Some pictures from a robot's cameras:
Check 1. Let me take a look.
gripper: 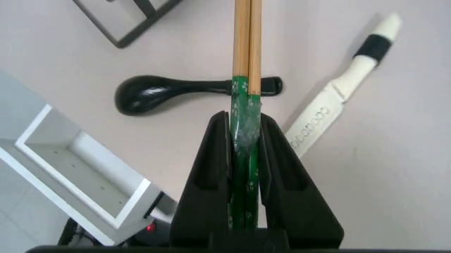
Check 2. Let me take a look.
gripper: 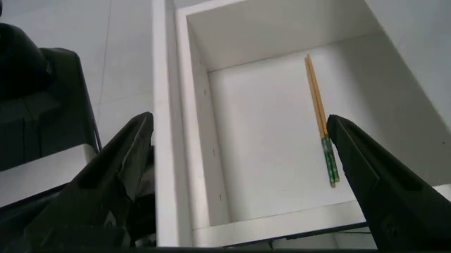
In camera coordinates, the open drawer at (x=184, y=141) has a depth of 24.9cm.
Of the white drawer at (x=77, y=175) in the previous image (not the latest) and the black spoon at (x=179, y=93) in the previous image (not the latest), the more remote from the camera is the white drawer.
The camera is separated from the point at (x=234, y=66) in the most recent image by 43.6cm.
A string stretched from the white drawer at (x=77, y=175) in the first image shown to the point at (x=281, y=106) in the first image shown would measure 55.2cm.
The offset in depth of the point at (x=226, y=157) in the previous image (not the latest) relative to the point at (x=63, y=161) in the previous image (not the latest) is -48.6cm.
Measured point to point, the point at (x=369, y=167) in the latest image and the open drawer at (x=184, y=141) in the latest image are 18.8cm apart.
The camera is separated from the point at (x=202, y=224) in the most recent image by 21.7cm.
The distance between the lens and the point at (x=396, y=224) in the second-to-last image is 22.0cm.
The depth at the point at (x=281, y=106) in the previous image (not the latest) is 24.4cm.
